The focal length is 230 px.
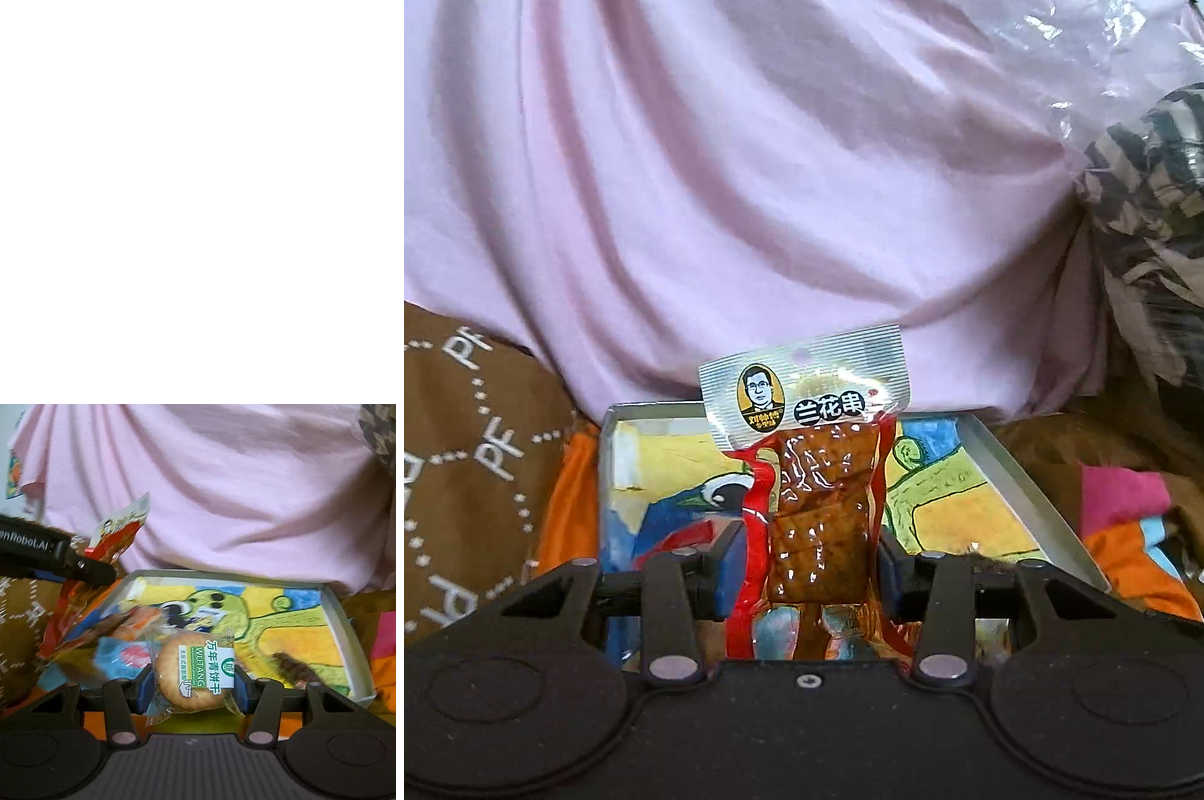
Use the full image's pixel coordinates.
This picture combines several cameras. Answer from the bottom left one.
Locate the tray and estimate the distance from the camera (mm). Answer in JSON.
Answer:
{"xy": [345, 621], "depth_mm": 276}

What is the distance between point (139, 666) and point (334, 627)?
27.6 centimetres

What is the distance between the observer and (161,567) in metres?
0.446

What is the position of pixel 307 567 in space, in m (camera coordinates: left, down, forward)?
(-0.186, -0.060, 0.365)

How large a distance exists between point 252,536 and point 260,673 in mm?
239

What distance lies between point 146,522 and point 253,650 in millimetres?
295

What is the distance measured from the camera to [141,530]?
1.388 ft

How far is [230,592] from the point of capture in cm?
40.2

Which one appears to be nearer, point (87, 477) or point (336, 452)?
point (336, 452)

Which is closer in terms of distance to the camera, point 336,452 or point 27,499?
point 336,452

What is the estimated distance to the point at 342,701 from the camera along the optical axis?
68 millimetres

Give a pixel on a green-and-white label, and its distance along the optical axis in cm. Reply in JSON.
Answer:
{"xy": [188, 675], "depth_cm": 12.1}

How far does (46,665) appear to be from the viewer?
27.6cm

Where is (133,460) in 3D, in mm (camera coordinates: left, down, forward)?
(131, -295, 407)

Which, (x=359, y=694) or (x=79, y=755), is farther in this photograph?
(x=359, y=694)

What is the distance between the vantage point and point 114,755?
0.150 ft

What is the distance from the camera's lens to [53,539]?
9.6 cm

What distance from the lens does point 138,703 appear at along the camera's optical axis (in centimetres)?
8.8

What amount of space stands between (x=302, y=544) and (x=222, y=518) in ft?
0.487
